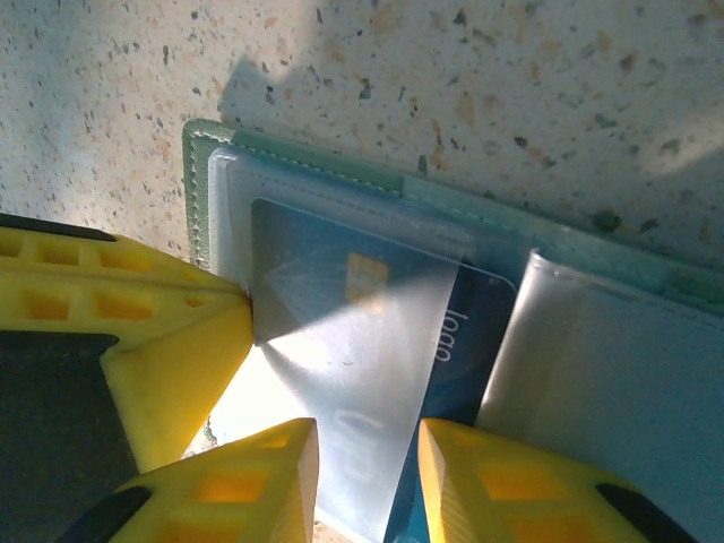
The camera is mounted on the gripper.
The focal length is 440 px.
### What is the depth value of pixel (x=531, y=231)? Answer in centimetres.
Looks like 7.0cm.

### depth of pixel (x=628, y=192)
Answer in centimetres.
Around 6.2cm.

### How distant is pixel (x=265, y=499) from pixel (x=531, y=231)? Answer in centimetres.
Just about 5.6cm.

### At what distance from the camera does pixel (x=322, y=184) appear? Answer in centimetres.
It's roughly 8.7cm from the lens.

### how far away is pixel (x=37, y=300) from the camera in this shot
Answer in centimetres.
The depth is 7.8cm.

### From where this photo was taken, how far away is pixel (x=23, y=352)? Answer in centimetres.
About 6.4cm from the camera.

